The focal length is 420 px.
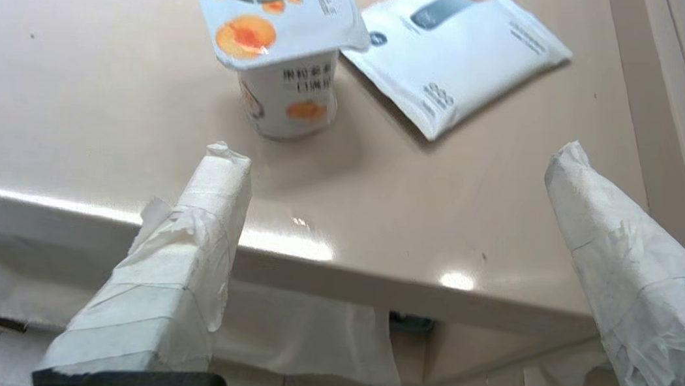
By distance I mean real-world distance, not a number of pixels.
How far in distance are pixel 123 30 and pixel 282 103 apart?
0.412 feet

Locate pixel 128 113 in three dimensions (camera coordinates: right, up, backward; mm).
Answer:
(-108, 40, -218)

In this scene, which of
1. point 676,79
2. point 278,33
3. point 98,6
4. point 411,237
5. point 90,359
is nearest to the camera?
point 90,359

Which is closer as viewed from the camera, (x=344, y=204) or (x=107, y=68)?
(x=344, y=204)

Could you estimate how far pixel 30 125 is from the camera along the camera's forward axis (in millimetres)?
212

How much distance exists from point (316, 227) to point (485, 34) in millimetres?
160

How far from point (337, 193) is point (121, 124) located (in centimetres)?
11.3

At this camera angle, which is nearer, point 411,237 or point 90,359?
point 90,359

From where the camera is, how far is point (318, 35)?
0.17m

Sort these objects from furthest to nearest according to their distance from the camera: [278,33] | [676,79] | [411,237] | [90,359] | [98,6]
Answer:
1. [98,6]
2. [676,79]
3. [411,237]
4. [278,33]
5. [90,359]

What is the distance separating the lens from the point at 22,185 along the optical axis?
7.71 inches

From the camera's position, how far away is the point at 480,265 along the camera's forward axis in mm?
187

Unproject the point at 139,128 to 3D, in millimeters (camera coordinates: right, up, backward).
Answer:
(-101, 32, -214)

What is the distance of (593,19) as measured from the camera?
276mm

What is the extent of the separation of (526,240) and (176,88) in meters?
0.19

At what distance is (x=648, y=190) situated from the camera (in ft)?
0.69

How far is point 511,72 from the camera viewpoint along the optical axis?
23.7 centimetres

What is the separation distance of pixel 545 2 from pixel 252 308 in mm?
503

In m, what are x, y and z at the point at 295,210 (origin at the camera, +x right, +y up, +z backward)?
(-0.021, -0.008, -0.196)

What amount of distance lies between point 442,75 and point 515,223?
9.2cm

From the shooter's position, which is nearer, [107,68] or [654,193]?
[654,193]

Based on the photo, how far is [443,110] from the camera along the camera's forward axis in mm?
219

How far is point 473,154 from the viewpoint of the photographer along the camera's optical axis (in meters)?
0.22
